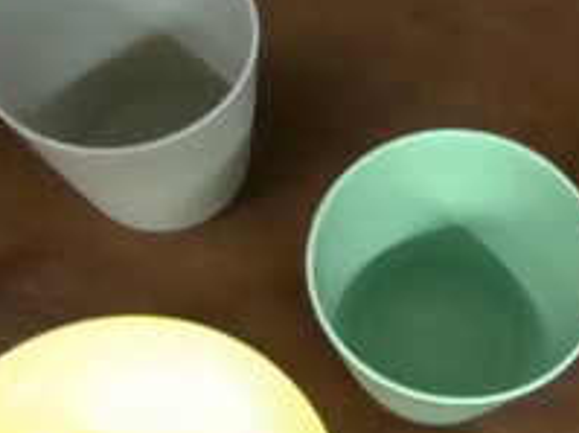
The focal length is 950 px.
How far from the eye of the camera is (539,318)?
29.5 centimetres

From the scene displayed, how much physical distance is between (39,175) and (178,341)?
0.10 m

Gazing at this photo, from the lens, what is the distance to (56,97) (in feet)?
1.08

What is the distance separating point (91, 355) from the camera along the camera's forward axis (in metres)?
0.29

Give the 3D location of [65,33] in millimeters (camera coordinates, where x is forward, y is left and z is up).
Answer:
(316, 68, 58)

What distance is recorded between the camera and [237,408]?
0.30 m

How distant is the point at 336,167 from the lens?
1.152ft

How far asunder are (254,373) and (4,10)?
0.13 meters

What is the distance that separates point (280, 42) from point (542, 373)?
177 millimetres

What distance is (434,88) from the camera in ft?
1.19

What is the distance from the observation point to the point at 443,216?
0.30 metres

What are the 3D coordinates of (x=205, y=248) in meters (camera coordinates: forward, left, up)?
(0.342, 0.027, -0.011)

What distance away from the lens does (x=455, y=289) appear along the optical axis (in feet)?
1.07

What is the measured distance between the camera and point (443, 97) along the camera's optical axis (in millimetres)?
360

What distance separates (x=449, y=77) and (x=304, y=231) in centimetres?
8.5

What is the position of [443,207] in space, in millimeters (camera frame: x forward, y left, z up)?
(292, -49, 3)
